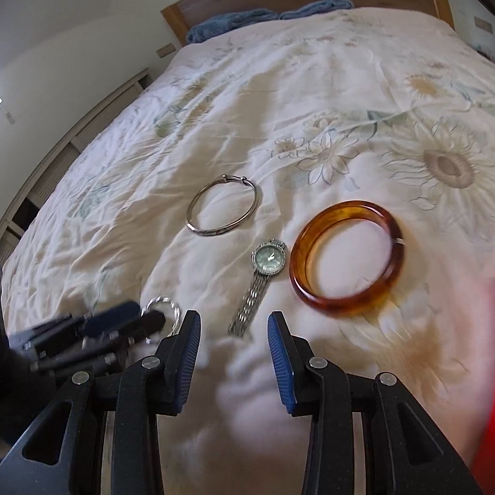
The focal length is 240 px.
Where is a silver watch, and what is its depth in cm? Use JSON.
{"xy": [260, 277], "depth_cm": 16.0}
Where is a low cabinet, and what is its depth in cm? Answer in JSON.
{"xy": [73, 148], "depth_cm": 115.4}
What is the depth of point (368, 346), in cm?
10.5
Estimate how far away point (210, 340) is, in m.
0.149
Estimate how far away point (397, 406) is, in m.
0.052
